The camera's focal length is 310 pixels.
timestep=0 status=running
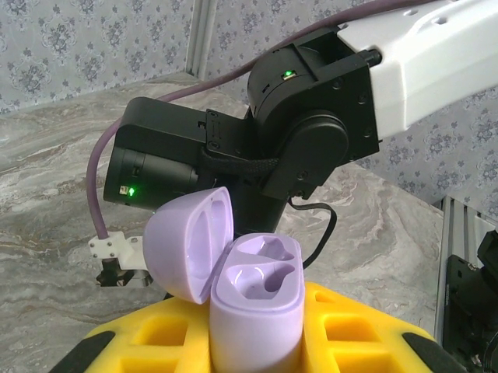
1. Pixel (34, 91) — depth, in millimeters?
543
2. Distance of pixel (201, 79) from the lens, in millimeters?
886
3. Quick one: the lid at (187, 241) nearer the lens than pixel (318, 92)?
Yes
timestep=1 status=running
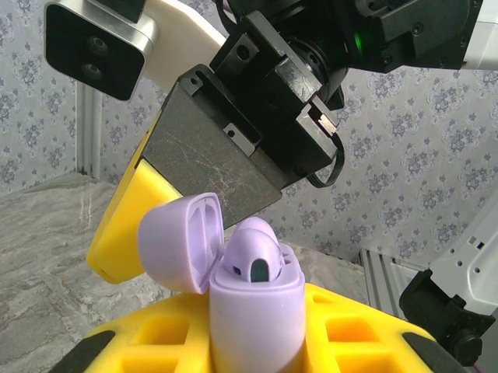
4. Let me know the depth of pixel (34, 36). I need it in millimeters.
589
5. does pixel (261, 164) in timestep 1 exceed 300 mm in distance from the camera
No
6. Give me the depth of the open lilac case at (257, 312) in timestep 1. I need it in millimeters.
56
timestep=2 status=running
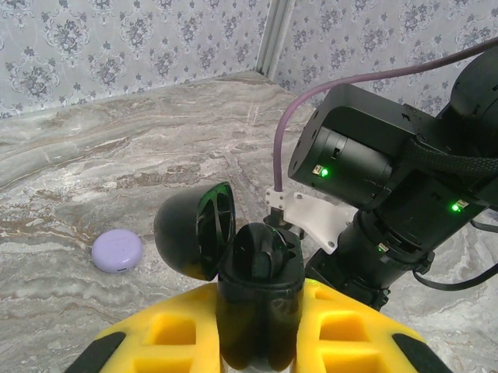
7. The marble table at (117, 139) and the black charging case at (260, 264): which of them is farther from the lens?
marble table
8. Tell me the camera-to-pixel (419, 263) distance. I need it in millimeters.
222
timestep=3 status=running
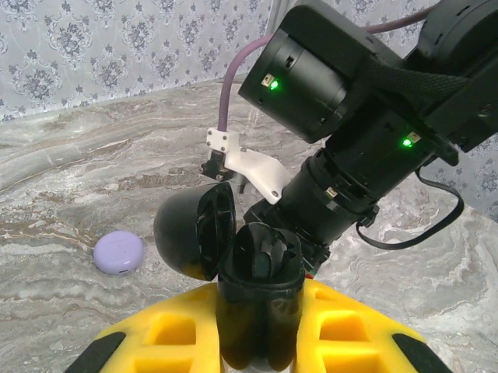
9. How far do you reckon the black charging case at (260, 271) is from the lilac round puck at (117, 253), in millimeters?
289
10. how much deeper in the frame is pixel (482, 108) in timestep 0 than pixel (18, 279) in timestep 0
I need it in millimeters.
281
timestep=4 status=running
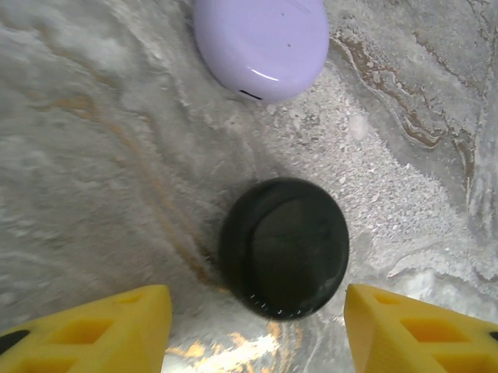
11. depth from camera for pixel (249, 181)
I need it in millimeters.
114
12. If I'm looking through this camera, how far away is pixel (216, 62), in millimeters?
96
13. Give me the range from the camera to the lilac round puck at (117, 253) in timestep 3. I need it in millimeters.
312
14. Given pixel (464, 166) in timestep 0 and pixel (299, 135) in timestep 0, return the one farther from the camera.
pixel (464, 166) in timestep 0
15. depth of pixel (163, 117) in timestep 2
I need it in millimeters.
541
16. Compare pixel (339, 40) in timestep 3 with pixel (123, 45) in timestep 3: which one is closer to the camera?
pixel (339, 40) in timestep 3
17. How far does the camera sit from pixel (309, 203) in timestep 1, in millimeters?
712
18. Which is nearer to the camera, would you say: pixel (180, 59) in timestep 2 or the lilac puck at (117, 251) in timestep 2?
lilac puck at (117, 251) in timestep 2
